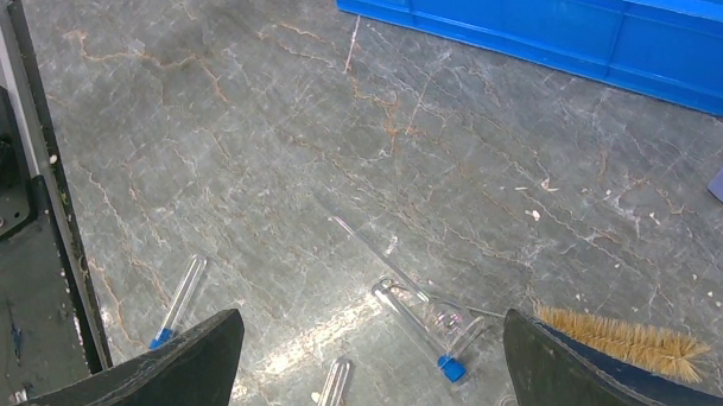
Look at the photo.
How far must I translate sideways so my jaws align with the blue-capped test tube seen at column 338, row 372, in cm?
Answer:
Left by 2.5 centimetres
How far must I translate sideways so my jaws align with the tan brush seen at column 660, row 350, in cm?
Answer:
Right by 16.5 centimetres
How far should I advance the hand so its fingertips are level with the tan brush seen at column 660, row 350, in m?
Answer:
0.050 metres
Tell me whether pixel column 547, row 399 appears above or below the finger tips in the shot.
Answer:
Below
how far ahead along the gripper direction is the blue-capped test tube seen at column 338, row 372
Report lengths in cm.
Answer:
7.4 centimetres
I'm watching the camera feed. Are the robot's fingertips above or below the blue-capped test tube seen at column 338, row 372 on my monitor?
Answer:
Above
